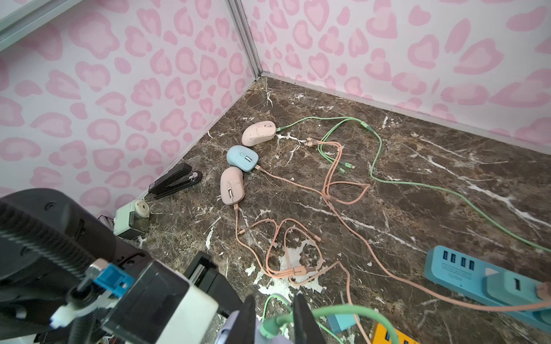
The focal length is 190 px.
Camera-to-teal charging hub at [452, 268] range? Measure in centimetres. Digits only.
Answer: 29
Where along the depth axis is the pink mouse at [258, 133], counting from the camera? Measure in centimetres. Digits only.
Answer: 55
Say the depth of the point at [275, 171]. Measure in centimetres. Digits only.
Answer: 51
The black stapler at [176, 181] or the green plug at [266, 329]: which one is nearer the camera?
Answer: green plug
Distance, the black stapler at [176, 181] to the blue mouse at [241, 158]? Measure in centimetres. Digits only.
Answer: 23
